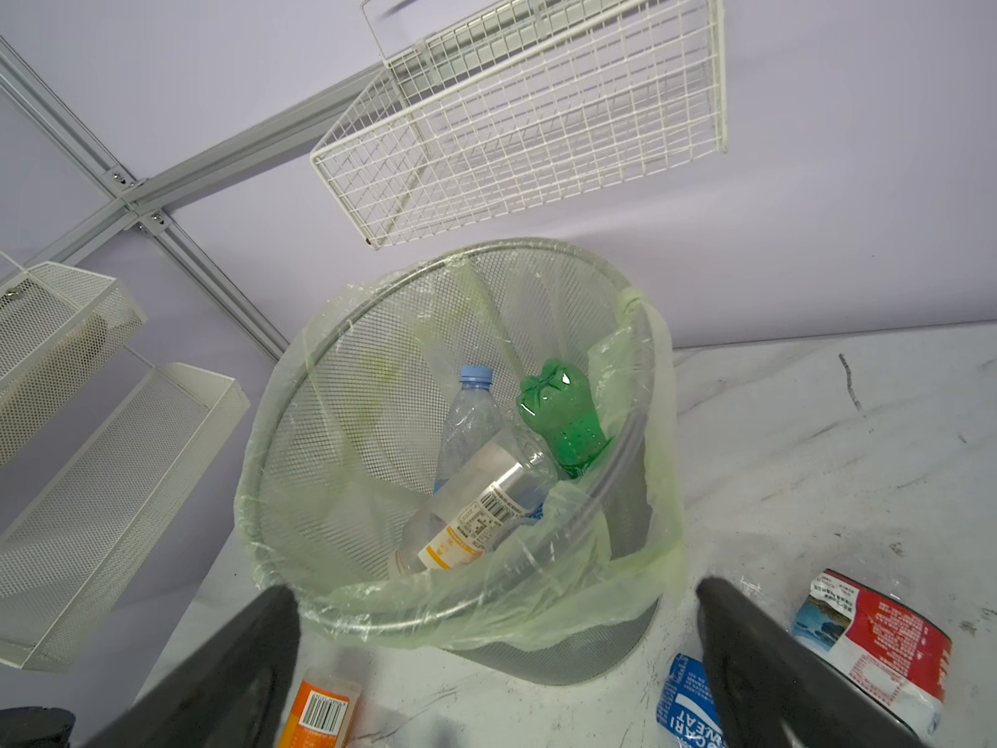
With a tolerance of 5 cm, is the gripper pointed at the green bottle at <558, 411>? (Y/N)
N
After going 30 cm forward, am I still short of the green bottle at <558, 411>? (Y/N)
N
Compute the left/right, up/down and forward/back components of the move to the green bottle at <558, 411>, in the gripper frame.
5.4 cm right, 10.4 cm down, 24.0 cm forward
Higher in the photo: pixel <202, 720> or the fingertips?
the fingertips
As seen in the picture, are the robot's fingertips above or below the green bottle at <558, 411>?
below
